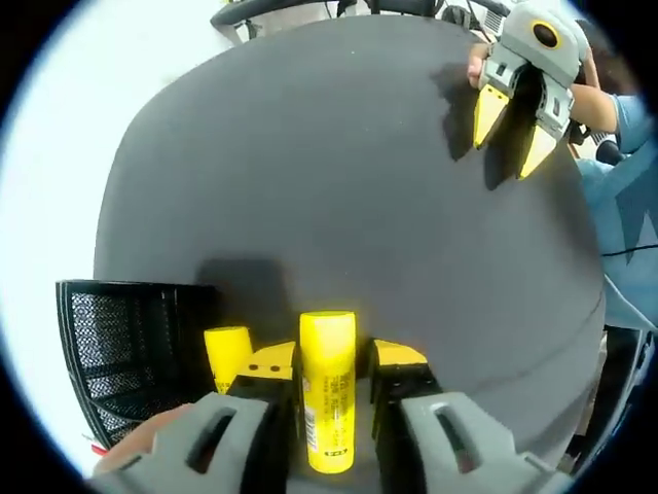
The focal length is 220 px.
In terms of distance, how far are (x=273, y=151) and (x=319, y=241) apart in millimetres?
82

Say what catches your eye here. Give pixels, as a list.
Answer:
- black mesh holder [113, 350]

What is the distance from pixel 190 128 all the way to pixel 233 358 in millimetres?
237

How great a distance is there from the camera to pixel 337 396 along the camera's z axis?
94 millimetres

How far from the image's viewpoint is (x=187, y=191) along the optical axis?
160 mm

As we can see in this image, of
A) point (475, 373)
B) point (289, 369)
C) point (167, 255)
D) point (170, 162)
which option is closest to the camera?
point (289, 369)

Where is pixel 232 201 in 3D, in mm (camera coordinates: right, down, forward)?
(-77, -34, 150)

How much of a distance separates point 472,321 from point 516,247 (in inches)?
2.59

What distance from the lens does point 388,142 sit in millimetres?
145

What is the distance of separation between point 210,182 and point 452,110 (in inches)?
8.76

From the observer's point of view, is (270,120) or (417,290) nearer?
(417,290)

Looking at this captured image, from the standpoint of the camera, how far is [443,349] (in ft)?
0.371

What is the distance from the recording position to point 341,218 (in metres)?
0.137

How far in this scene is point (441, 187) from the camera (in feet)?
0.438

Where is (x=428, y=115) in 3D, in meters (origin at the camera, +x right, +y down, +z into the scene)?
(0.079, -0.110, 0.146)

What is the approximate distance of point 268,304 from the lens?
0.433 feet

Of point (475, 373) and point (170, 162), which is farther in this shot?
point (170, 162)

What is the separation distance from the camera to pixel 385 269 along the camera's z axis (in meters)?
0.128
